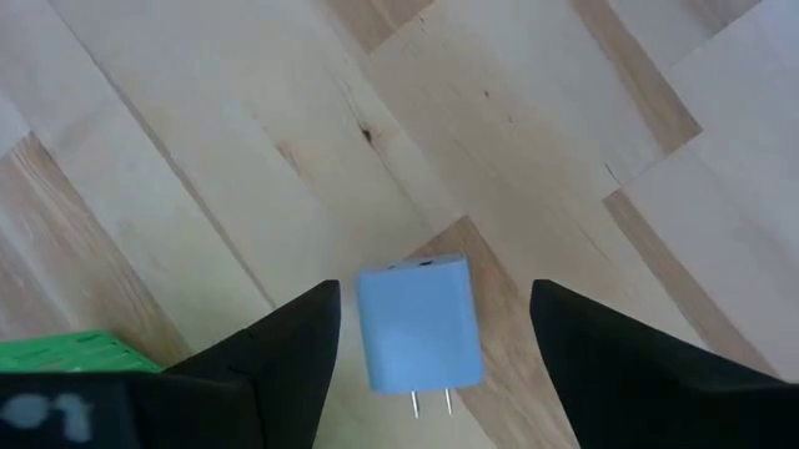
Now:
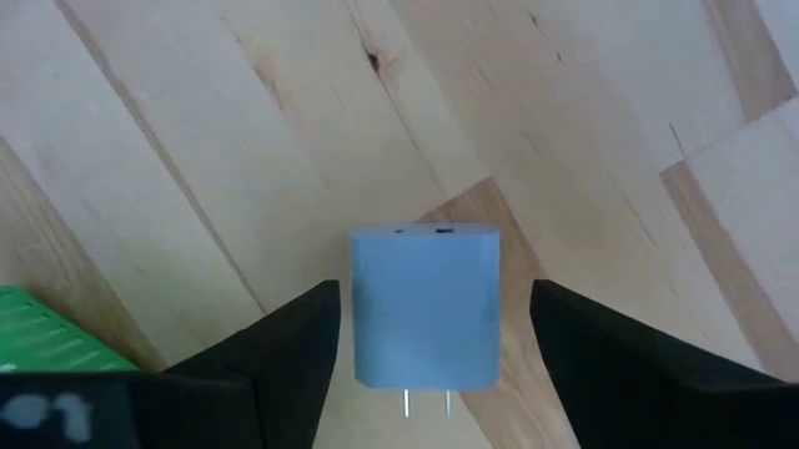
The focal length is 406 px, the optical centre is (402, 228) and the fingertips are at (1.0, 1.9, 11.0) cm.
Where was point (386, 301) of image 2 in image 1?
[386, 322]
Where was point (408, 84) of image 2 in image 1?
[395, 150]
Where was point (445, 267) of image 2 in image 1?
[428, 289]
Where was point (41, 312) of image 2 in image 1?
[123, 349]
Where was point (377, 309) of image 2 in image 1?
[380, 330]
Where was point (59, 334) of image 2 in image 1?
[135, 367]
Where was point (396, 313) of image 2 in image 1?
[395, 331]
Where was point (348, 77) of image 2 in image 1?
[348, 149]
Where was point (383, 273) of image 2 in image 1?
[382, 298]
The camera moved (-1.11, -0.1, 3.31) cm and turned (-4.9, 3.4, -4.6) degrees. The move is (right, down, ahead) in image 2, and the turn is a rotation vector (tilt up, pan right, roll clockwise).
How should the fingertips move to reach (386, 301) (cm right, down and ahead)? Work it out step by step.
Match in image 1: (386, 322)
Lens distortion: small
With the camera's turn undone = (386, 322) rotated by (4.9, -3.4, 4.6) degrees = (356, 284)
Parallax in x = 356 - 386 = -30 px
Pixels from centre = 356 - 402 = -46 px
Depth = (focal length * move right - pixels from centre * move ahead) / parallax = (406 * (-1.11) - (-46) * 3.31) / (-30) = (-450.66 - (-152.26)) / (-30) = -298.4 / (-30) = 9.9 cm
Right of the camera = (x - centre x) * depth / focal length = (386 - 402) * 9.9 / 406 = -0.4 cm
Down from the camera = (y - centre y) * depth / focal length = (301 - 228) * 9.9 / 406 = 1.8 cm
Offset = (right, down, depth) - fingertips = (-0.4, 1.8, 9.9) - (1.0, 1.9, 11.0) = (-1.4, -0.1, -1.1) cm
Is that point where the fingertips would close? yes
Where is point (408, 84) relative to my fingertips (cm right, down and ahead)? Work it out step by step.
Match in image 1: (395, 150)
Lens distortion: small
With the camera's turn undone = (395, 150) rotated by (4.9, -3.4, 4.6) degrees = (378, 112)
Parallax in x = 378 - 408 = -30 px
Pixels from centre = 378 - 402 = -24 px
Depth = (focal length * move right - pixels from centre * move ahead) / parallax = (406 * (-1.11) - (-24) * 3.31) / (-30) = (-450.66 - (-79.44)) / (-30) = -371.22 / (-30) = 12.4 cm
Right of the camera = (x - centre x) * depth / focal length = (408 - 402) * 12.4 / 406 = 0.2 cm
Down from the camera = (y - centre y) * depth / focal length = (84 - 228) * 12.4 / 406 = -4.4 cm
Offset = (right, down, depth) - fingertips = (0.2, -4.4, 12.4) - (1.0, 1.9, 11.0) = (-0.8, -6.3, 1.4) cm
Is that point where the fingertips would close? no
